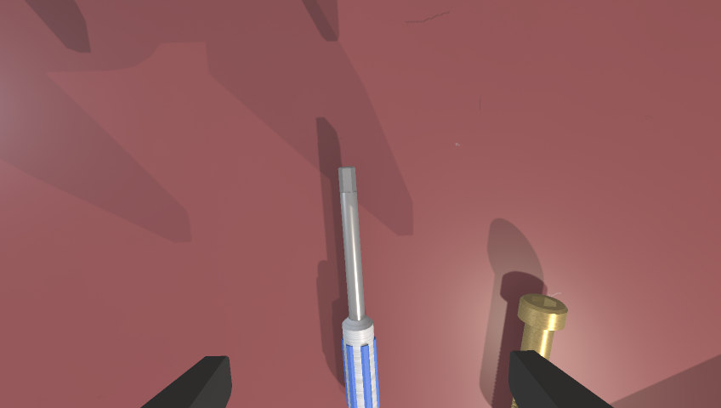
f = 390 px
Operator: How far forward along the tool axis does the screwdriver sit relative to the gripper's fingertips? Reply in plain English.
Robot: About 4.3 cm.
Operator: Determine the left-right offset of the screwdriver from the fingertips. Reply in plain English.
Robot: Around 0.4 cm to the left.
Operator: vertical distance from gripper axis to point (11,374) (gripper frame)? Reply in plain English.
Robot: Move 4.1 cm down.
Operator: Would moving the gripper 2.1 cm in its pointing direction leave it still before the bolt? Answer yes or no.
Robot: yes
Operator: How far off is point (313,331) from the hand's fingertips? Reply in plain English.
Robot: The gap is 6.2 cm.
